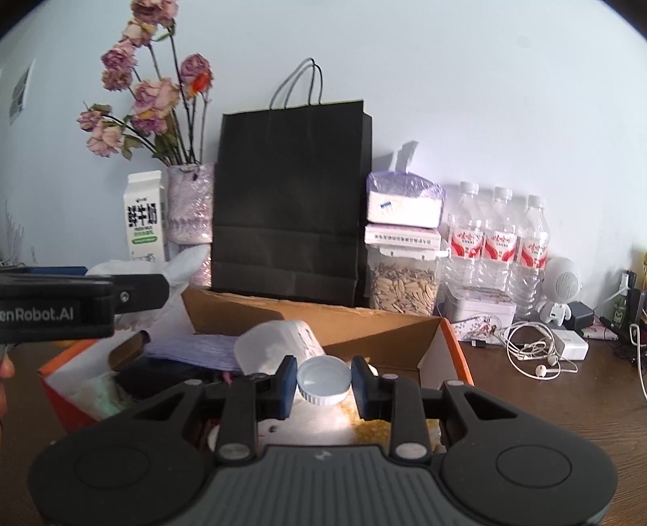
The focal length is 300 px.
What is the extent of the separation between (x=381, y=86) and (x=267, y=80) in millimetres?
221

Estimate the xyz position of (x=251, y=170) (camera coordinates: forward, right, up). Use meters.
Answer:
(0.446, -0.117, 0.195)

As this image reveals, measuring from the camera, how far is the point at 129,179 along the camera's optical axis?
0.45m

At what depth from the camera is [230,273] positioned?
0.51 m

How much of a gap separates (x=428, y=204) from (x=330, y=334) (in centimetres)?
20.9

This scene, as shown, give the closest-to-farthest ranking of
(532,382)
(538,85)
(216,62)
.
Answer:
1. (532,382)
2. (538,85)
3. (216,62)

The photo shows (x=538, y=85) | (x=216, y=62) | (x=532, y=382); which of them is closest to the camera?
(x=532, y=382)

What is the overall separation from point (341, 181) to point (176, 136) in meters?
0.31

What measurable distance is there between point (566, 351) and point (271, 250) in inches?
19.07

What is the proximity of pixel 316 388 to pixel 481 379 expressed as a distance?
0.27m

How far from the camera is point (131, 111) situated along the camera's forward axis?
56.3 centimetres

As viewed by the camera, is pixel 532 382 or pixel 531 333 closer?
pixel 532 382

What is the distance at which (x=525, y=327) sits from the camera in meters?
0.40

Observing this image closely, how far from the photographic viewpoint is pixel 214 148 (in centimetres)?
54.5

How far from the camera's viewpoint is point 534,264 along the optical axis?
40.9 centimetres

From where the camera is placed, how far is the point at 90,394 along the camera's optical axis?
165 mm

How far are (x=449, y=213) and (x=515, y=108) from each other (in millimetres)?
244

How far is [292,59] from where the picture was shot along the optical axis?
446mm

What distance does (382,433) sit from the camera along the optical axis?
19.0 centimetres

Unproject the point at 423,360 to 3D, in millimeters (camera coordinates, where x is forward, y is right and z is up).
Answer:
(318, 111, -76)

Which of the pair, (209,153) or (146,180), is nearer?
(146,180)

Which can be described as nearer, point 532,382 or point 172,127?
point 532,382

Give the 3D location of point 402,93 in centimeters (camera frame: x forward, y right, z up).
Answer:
(42.6, 13.4, 34.2)
